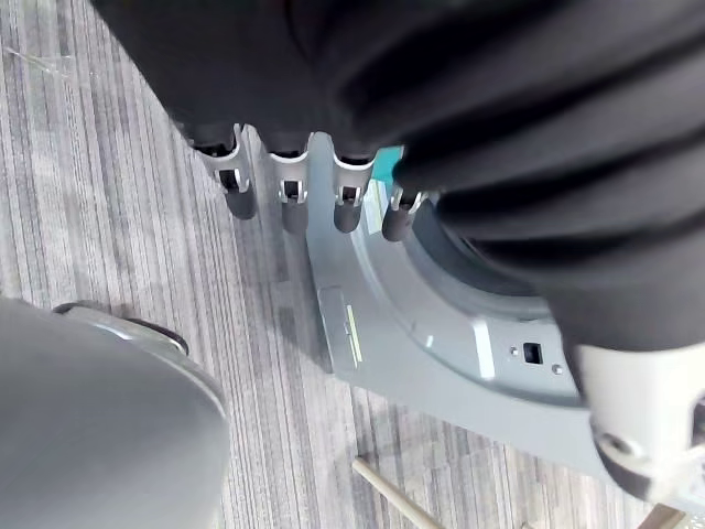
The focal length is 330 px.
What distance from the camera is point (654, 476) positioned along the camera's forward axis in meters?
0.104

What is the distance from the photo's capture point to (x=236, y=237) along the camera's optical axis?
601 mm

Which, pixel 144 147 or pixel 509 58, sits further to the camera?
pixel 144 147

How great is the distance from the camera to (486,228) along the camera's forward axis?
6.0 cm

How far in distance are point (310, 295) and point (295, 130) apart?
586 mm

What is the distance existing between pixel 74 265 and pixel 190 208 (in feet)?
0.600

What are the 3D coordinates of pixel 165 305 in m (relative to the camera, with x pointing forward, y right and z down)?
(0.543, -0.322, 0.051)

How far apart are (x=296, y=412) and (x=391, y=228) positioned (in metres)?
0.551

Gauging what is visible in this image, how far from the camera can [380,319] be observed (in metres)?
0.473

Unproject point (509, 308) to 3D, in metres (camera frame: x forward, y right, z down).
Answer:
(0.289, 0.127, 0.029)

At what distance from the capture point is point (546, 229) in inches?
2.06

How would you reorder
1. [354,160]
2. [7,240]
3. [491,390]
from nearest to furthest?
[354,160] → [491,390] → [7,240]

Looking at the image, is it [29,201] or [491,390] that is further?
[29,201]

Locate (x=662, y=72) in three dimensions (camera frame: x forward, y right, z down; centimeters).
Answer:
(3.7, 3.3, -2.2)

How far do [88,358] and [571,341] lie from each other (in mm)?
228

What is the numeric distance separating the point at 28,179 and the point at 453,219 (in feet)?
2.190

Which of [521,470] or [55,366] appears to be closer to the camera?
[55,366]

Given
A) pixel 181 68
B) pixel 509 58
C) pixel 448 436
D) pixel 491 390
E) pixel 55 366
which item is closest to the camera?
pixel 509 58

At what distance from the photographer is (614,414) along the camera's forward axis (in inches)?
3.78

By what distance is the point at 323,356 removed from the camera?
2.161ft

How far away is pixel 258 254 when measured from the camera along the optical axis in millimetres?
616

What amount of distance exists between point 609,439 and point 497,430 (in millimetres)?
243

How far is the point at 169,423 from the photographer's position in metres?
0.203
